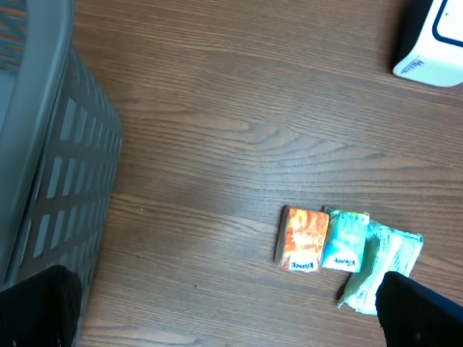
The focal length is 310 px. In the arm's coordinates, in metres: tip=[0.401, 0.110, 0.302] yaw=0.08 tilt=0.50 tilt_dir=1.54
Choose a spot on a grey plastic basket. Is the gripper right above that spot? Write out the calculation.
Grey plastic basket: at (18, 125)
Going straight down, the gripper lands at: (209, 210)
Gap right in the picture ≈ -0.075 m
Gap up in the picture ≈ 0.052 m
Picture right, in the arm's axes = (cos(yaw), sin(yaw)) = (cos(0.08), sin(0.08)) = (0.997, 0.080)
Picture up, in the arm's axes = (-sin(yaw), cos(yaw)) = (-0.080, 0.997)
Move = gap right × picture right + gap up × picture up = -0.075 × (0.997, 0.080) + 0.052 × (-0.080, 0.997) = (-0.079, 0.046) m
New position = tip + move = (0.401, 0.110) + (-0.079, 0.046) = (0.322, 0.156) m
Distance to move = √((-0.079)² + 0.046²) = 0.091 m
Lined up (within 0.02 m)? 0.091 ≥ 0.02, so no
